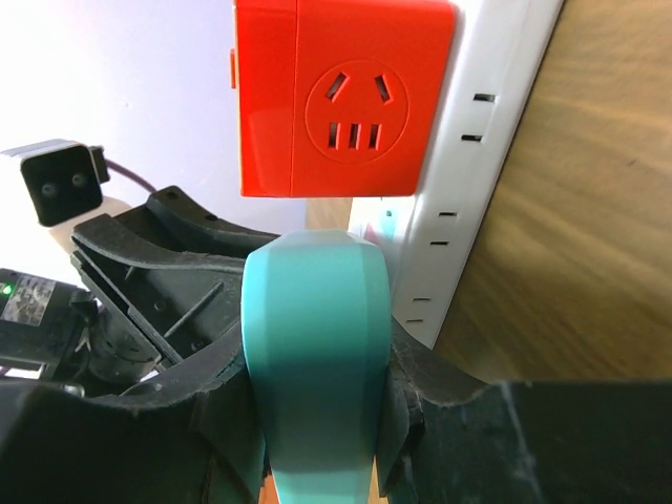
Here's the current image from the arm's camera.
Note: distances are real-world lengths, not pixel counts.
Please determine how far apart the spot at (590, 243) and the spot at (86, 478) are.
10.6cm.
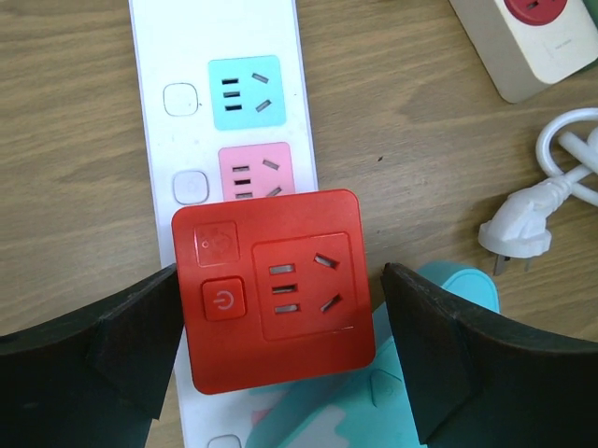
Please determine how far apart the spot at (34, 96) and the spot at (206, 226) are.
15.2cm.
